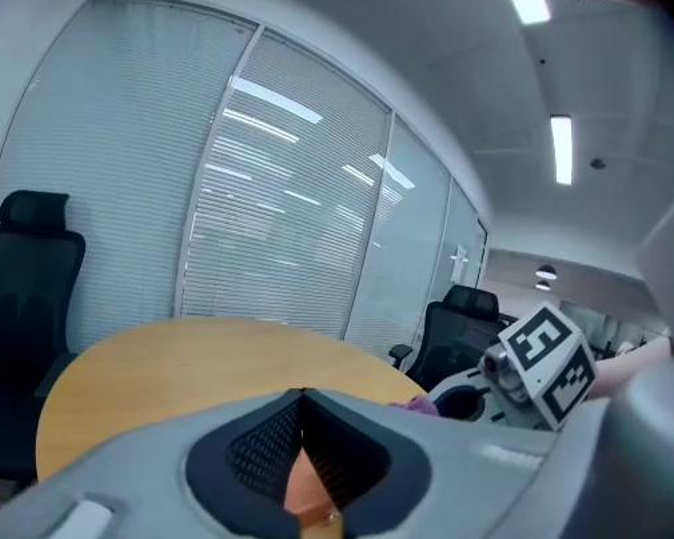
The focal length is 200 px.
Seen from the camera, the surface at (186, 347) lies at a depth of 19 in.
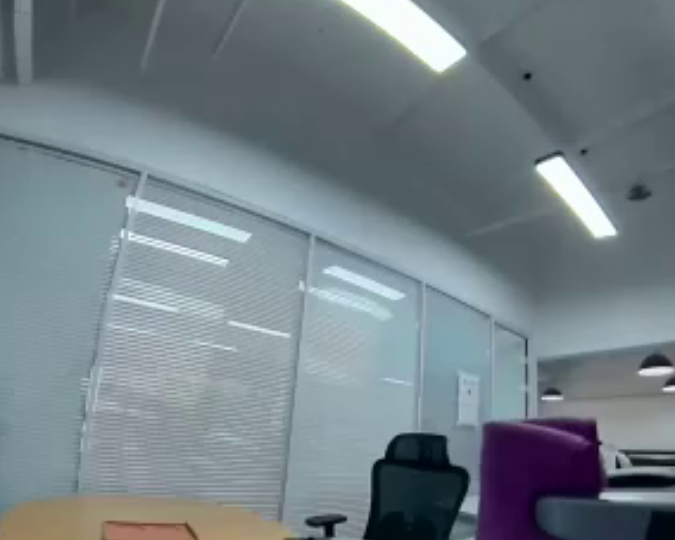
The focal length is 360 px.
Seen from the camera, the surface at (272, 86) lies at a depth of 111 in.
